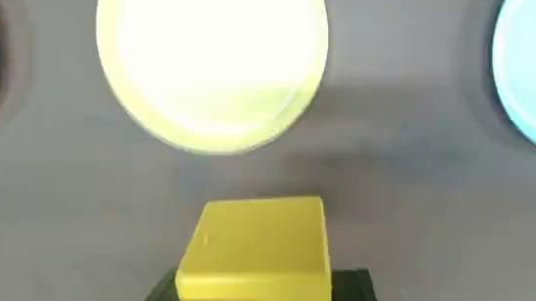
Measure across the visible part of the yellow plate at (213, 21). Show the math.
True size ≈ 18.4 cm
Opposite edges: (97, 38), (327, 38)
Size in pixels = 327 − 97 = 230 px
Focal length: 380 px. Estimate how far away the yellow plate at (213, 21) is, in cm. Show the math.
Distance = focal length × true size / size in pixels = 380 × 18.4 / 230 = 30.4 cm
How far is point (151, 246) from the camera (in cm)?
36.8
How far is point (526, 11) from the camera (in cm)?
30.4
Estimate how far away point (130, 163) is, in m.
0.348
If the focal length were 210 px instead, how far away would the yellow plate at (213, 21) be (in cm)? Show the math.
Distance = focal length × true size / size in pixels = 210 × 18.4 / 230 = 16.8 cm
